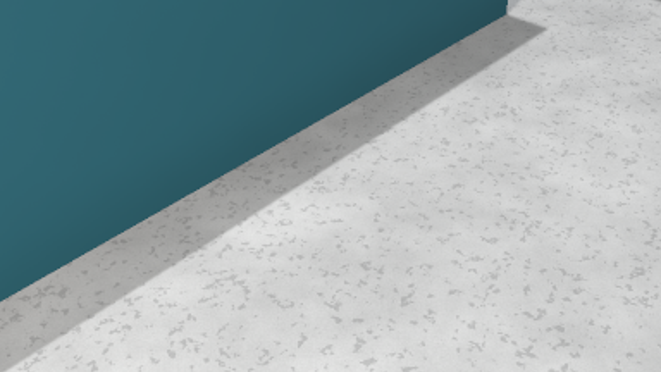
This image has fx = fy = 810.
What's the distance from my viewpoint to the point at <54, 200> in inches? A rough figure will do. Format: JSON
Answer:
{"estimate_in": 13}
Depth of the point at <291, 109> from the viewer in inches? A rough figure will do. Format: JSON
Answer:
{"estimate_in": 17}
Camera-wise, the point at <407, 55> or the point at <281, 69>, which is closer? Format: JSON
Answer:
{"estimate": "point at <281, 69>"}
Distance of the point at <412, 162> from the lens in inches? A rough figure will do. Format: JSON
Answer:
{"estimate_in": 16}
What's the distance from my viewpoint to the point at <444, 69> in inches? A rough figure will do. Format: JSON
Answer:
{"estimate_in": 19}
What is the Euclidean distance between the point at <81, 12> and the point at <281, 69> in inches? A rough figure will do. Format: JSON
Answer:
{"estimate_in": 5}
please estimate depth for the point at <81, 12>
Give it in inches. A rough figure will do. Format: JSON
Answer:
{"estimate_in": 12}
